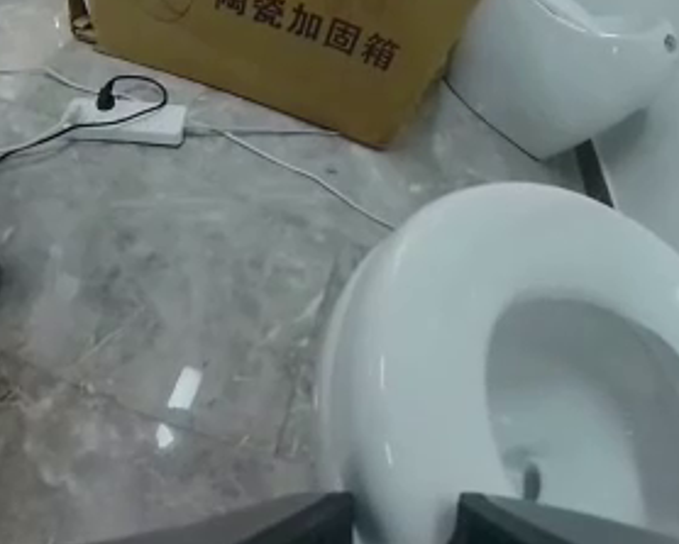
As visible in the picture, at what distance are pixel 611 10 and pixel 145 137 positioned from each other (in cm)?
175.1

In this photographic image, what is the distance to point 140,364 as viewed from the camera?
476mm

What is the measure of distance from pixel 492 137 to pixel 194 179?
943 millimetres

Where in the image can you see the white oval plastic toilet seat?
(396, 340)

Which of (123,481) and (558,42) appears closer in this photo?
(123,481)

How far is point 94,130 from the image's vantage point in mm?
611

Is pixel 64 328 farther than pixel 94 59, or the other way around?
pixel 94 59

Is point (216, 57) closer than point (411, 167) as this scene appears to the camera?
Yes

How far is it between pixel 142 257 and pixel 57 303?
143mm

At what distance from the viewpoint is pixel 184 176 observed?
0.66 m

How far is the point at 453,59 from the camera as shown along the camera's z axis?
1149mm

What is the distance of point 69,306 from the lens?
0.48m

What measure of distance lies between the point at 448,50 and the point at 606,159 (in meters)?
0.99

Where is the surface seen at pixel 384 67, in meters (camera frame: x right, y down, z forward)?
(0.080, -0.410, 0.687)

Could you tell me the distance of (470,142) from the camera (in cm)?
106.3

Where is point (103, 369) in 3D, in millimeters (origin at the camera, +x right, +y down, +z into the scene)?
(-323, 124, 456)

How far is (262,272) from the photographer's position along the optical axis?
60.9 cm

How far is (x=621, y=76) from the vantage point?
32.33 inches
